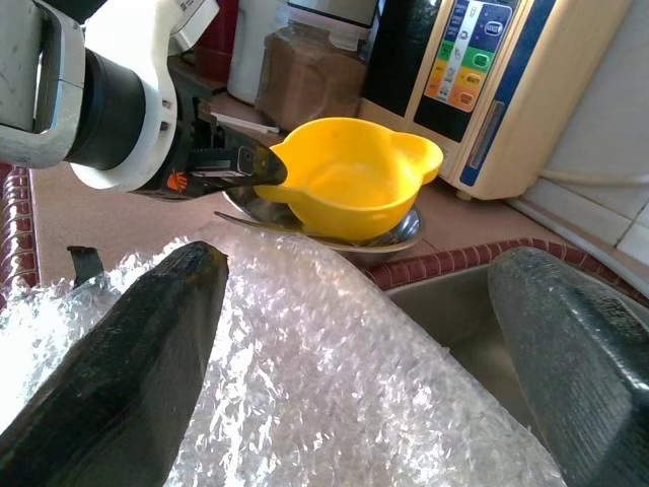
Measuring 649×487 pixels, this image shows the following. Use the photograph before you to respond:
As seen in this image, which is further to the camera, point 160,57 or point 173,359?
point 160,57

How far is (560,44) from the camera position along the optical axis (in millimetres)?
371

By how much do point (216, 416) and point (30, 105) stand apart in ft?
0.41

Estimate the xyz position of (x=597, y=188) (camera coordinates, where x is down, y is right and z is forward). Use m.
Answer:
(-0.057, 0.330, 0.482)

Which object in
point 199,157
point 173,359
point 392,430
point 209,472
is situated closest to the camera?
point 173,359

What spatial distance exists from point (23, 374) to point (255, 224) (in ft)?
0.43

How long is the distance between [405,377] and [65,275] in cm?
18.5

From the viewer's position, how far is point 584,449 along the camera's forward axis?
66 millimetres

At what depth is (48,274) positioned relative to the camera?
0.22 metres

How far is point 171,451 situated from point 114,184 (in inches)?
5.89

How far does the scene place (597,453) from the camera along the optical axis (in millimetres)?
63

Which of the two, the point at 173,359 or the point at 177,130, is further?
the point at 177,130

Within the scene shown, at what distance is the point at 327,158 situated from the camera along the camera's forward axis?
1.102ft

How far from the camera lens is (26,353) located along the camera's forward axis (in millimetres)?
162

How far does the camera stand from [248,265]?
0.669ft

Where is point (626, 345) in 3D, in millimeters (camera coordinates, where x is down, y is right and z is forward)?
(17, 46, 61)

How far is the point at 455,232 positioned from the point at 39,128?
1.137ft

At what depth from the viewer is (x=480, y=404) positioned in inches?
6.15

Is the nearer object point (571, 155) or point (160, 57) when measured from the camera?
point (160, 57)

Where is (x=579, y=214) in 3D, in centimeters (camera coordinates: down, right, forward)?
(-2.6, 32.0, 50.0)

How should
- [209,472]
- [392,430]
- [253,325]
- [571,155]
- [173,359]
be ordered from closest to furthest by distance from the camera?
[173,359] < [209,472] < [392,430] < [253,325] < [571,155]

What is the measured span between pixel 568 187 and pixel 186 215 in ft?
1.51

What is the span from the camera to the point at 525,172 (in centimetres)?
45.9
